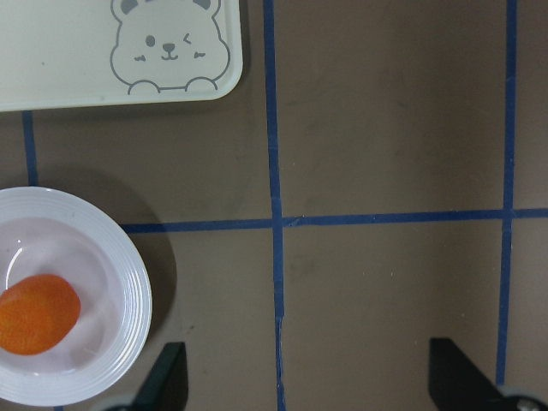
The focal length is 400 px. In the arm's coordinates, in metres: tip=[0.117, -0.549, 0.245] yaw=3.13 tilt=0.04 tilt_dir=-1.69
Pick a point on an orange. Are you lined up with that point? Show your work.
Orange: pixel (40, 306)
Where the gripper would land: (287, 243)
Error right in the picture ≈ -0.224 m
Error up in the picture ≈ -0.041 m
Picture right, in the arm's axes = (cos(yaw), sin(yaw)) = (cos(3.13), sin(3.13)) = (-1.000, 0.012)
Picture up, in the arm's axes = (-sin(yaw), cos(yaw)) = (-0.012, -1.000)
Move = error right × picture right + error up × picture up = -0.224 × (-1.000, 0.012) + (-0.041) × (-0.012, -1.000) = (0.224, 0.038) m
Goal = tip + move = (0.117, -0.549) + (0.224, 0.038) = (0.341, -0.511) m
Distance to move = √(0.224² + 0.038²) = 0.227 m
Lined up (within 0.02 m)? 0.227 ≥ 0.02, so no
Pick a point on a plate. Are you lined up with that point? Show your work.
Plate: pixel (54, 233)
Where the gripper would land: (287, 243)
Error right in the picture ≈ -0.231 m
Error up in the picture ≈ 0.019 m
Picture right, in the arm's axes = (cos(yaw), sin(yaw)) = (cos(3.13), sin(3.13)) = (-1.000, 0.012)
Picture up, in the arm's axes = (-sin(yaw), cos(yaw)) = (-0.012, -1.000)
Move = error right × picture right + error up × picture up = -0.231 × (-1.000, 0.012) + 0.019 × (-0.012, -1.000) = (0.231, -0.022) m
Goal = tip + move = (0.117, -0.549) + (0.231, -0.022) = (0.348, -0.571) m
Distance to move = √(0.231² + (-0.022)²) = 0.232 m
Lined up (within 0.02 m)? 0.232 ≥ 0.02, so no
